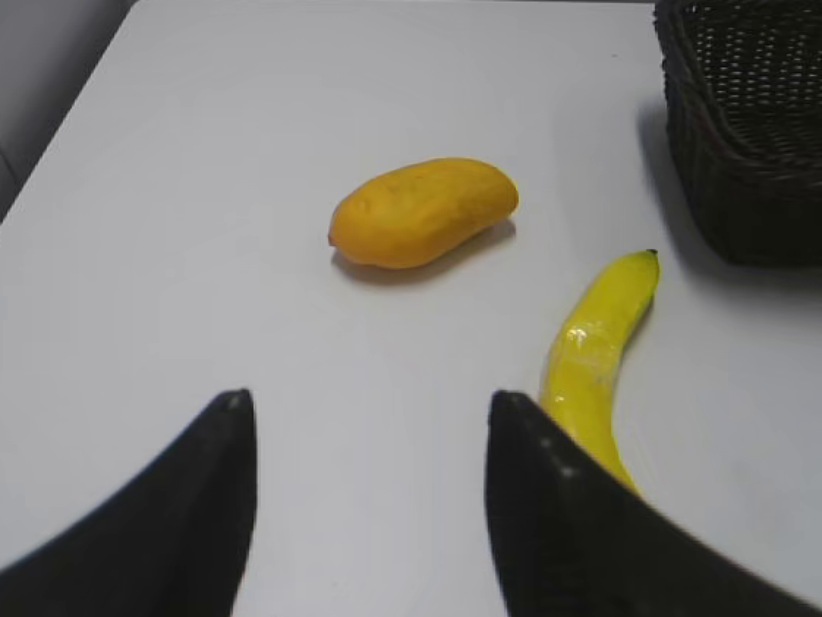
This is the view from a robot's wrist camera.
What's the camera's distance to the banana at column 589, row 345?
36.3 cm
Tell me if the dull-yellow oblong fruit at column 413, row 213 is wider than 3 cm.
Yep
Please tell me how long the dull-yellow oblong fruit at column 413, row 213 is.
10.3 cm
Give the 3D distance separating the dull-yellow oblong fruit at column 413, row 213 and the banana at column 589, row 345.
11.3 cm
